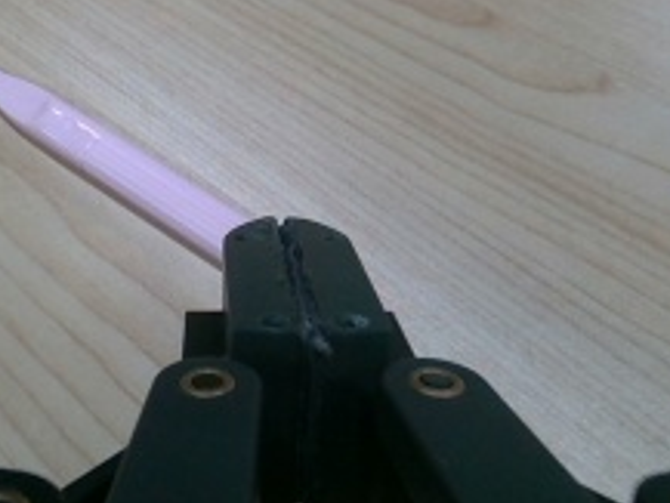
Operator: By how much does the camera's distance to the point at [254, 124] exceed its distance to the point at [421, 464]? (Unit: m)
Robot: 0.110
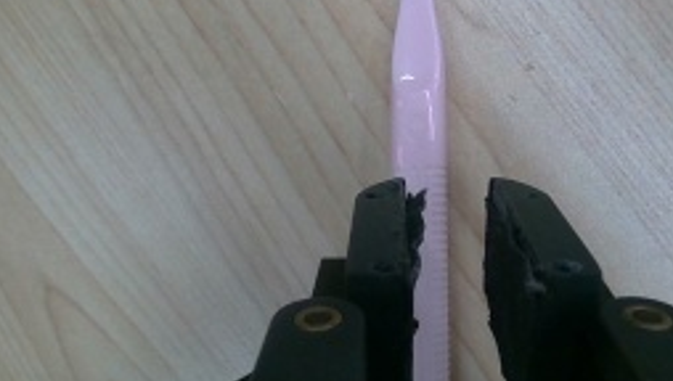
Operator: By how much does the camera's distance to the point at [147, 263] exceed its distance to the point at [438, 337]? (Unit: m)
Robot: 0.033
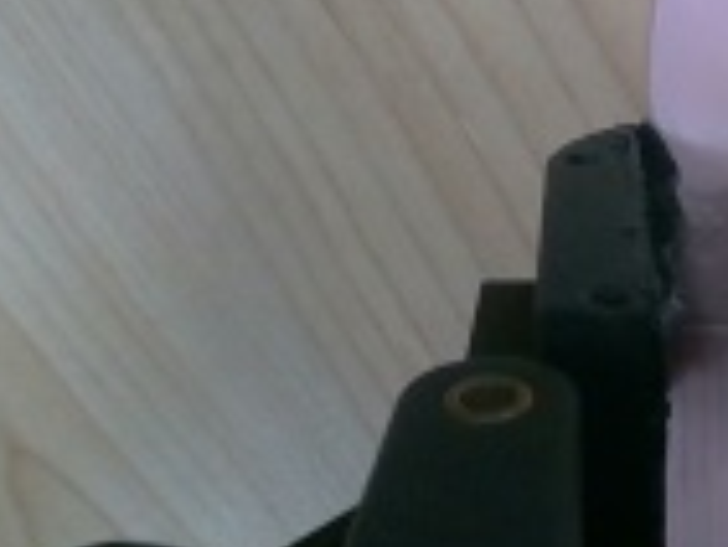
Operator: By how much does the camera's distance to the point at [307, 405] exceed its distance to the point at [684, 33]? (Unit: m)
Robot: 0.080
